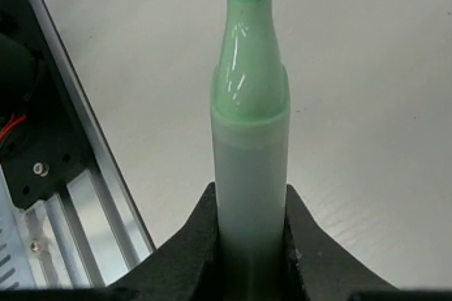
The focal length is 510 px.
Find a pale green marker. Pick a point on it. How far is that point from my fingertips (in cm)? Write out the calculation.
Where the fingertips would meet: pixel (252, 199), depth ~ 14.9 cm
Pale green marker: pixel (249, 94), depth ~ 8.4 cm
Forward = object depth - fingertip depth = 8.4 - 14.9 = -6.5 cm
Right of the fingertips ~ 0.0 cm
Down from the fingertips ~ -2.6 cm
Distance = sqrt(forward**2 + right**2 + down**2) = sqrt((-6.5)**2 + 0.0**2 + (-2.6)**2) = 7.0 cm
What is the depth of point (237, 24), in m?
0.080
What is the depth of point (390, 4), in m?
0.305
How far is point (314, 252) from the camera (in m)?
0.095
